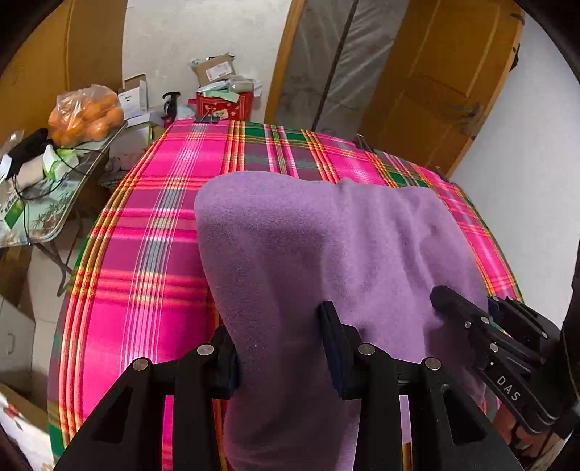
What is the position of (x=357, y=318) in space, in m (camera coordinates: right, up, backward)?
(0.041, -0.041, -0.124)

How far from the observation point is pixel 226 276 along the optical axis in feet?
0.320

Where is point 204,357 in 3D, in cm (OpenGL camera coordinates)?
(-3.1, -4.0, -7.1)

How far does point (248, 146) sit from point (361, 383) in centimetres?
34.8

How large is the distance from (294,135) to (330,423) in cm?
42.5

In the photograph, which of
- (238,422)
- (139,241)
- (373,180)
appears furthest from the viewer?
(373,180)

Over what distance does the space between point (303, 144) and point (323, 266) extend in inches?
12.13

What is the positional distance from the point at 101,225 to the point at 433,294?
0.320 m

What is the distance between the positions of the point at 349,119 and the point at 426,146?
0.888 m

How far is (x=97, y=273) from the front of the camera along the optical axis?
152 millimetres

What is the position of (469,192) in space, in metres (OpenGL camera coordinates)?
(0.999, 0.311, -0.908)

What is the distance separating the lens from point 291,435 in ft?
0.264

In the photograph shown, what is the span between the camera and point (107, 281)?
0.152 m

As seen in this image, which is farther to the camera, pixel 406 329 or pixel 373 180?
pixel 373 180

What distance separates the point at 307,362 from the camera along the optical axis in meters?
0.100

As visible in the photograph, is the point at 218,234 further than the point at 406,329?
No

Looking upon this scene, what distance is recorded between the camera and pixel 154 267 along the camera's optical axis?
0.175m

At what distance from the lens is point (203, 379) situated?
6.1cm

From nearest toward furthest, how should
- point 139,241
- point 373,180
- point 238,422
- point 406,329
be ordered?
point 238,422 < point 406,329 < point 139,241 < point 373,180

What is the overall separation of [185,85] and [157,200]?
124.6 centimetres

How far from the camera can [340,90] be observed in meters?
1.385

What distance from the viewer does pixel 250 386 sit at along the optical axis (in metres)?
0.083
